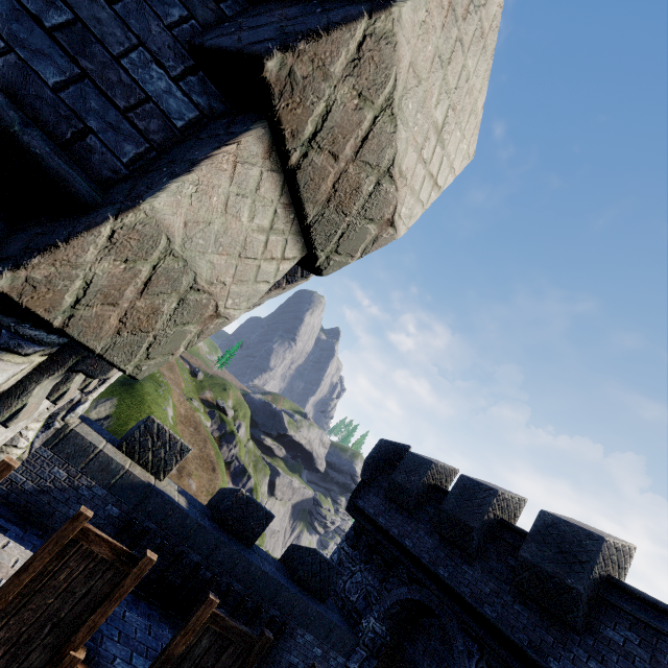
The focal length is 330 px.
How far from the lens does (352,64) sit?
1.53 metres

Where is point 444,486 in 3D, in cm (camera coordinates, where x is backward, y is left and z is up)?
(-1154, -380, -528)

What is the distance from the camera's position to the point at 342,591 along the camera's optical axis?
1120 centimetres

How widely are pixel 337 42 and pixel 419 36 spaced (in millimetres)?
486

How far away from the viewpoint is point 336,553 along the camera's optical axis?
1258cm

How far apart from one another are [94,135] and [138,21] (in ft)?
1.96

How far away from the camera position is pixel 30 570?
140 inches

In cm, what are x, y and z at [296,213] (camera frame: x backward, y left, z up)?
(-202, 22, 73)

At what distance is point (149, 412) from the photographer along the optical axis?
39.1 metres

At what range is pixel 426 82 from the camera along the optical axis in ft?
6.12

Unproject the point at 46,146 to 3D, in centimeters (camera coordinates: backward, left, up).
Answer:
(-132, 114, 74)

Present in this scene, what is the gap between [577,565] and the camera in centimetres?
678

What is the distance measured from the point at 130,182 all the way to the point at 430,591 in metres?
11.2

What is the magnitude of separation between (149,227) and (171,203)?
0.14m

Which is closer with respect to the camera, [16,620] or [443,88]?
[443,88]

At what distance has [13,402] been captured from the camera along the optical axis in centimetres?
225

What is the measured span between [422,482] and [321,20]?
12.0m

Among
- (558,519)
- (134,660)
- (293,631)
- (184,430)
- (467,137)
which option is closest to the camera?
(467,137)

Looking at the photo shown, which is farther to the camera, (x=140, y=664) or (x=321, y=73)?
(x=140, y=664)

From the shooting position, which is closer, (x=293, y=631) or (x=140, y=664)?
(x=140, y=664)

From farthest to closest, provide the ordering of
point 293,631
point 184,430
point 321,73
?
point 184,430 → point 293,631 → point 321,73

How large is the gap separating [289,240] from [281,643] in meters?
10.7

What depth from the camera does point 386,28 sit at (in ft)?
4.92
